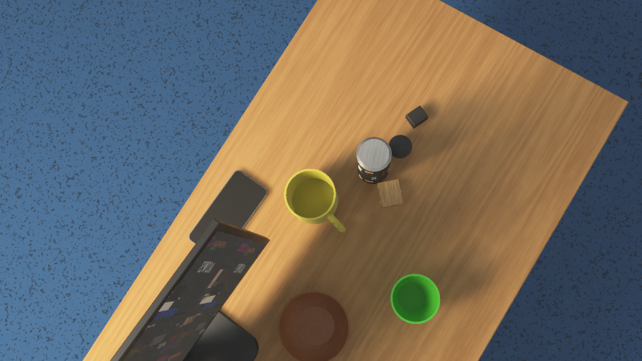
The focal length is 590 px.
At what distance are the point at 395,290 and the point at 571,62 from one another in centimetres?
104.8

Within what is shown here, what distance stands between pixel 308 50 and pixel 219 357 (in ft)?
1.797

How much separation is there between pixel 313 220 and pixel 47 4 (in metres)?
1.328

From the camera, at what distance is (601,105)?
39.45 inches

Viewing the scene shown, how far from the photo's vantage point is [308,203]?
1.010 metres

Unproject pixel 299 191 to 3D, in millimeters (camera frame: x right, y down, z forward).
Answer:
(-36, 19, 1014)

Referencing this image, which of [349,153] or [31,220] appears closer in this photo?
[349,153]

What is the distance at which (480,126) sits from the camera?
3.321ft

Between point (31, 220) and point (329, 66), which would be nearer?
point (329, 66)

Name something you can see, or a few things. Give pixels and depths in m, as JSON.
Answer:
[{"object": "phone", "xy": [232, 204], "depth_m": 1.016}, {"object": "mug", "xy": [312, 198], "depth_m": 1.011}, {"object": "cup", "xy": [415, 299], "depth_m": 0.972}, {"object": "ball", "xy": [400, 146], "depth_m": 0.977}]

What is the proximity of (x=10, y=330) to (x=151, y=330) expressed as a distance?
1.260m

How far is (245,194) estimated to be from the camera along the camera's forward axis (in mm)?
1017

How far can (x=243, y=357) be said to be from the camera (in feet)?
3.192

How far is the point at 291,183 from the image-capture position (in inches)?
37.75

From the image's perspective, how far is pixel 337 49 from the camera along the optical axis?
1.053m

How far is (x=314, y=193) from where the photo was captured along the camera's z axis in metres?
1.012

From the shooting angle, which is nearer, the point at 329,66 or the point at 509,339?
the point at 329,66

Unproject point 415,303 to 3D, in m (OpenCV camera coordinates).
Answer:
(0.155, 0.201, 0.971)
